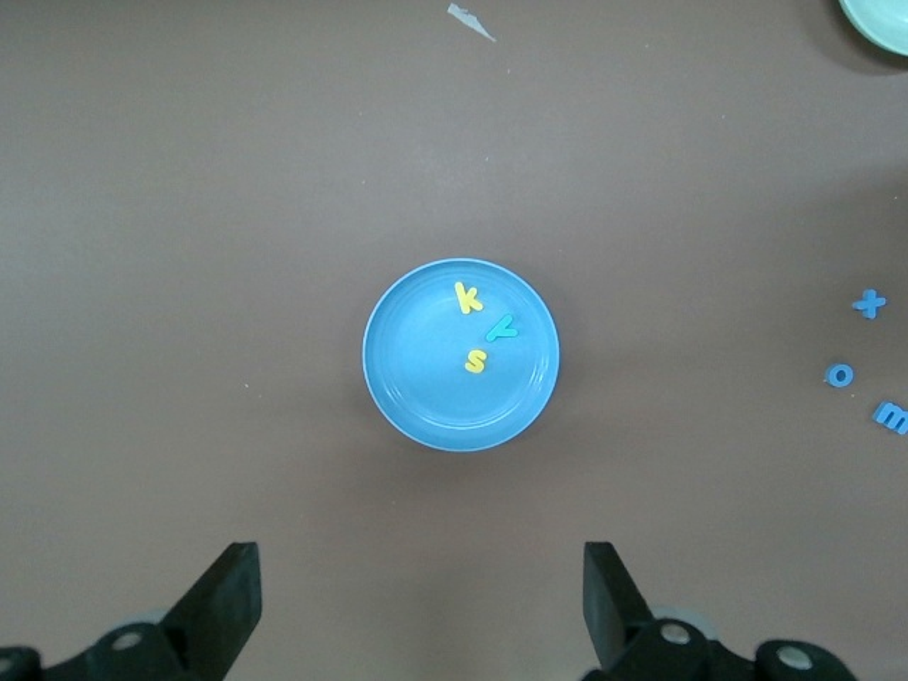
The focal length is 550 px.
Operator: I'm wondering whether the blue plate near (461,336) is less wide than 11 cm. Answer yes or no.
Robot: no
